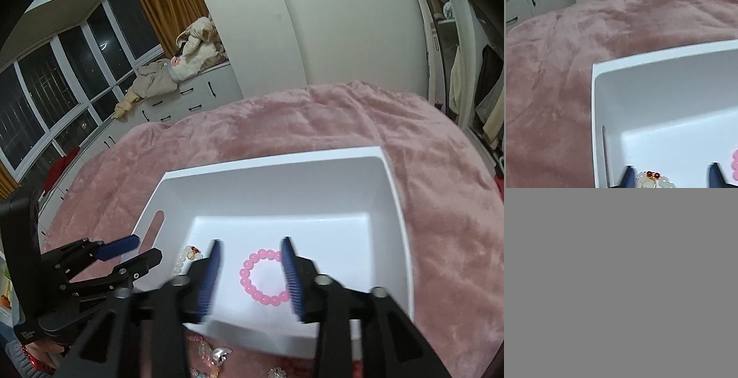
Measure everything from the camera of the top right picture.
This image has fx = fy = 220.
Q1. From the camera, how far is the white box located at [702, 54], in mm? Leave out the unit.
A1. 187

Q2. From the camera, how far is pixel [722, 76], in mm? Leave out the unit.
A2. 206

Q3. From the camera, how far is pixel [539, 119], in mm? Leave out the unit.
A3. 285

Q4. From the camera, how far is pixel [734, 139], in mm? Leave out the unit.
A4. 220

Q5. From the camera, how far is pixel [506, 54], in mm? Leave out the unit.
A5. 401

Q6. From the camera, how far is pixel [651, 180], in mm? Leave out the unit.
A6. 209

